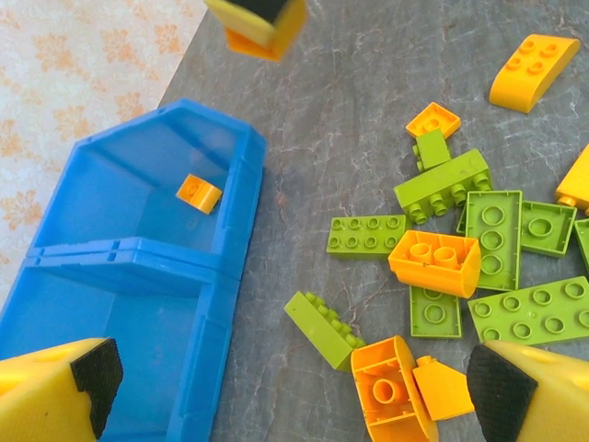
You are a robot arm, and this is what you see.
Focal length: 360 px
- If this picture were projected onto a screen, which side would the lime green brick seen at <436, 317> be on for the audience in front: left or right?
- Right
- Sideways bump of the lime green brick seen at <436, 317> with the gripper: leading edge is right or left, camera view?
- Right
